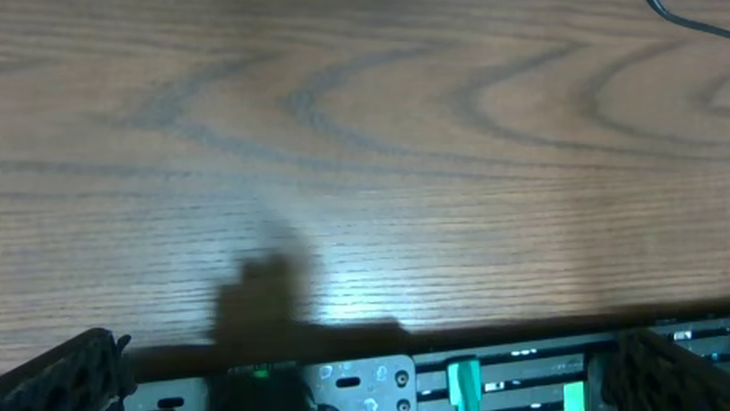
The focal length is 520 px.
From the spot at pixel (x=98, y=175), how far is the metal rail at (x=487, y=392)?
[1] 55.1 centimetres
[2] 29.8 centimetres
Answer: 2
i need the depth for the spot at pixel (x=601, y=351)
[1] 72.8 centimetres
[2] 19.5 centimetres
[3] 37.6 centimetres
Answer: 3
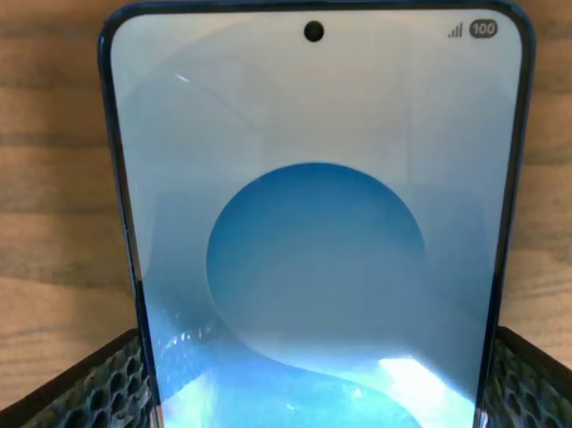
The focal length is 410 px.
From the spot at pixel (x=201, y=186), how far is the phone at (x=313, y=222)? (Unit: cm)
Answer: 2.3 centimetres.
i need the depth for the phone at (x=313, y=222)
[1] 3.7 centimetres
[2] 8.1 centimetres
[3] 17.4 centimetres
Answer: 2
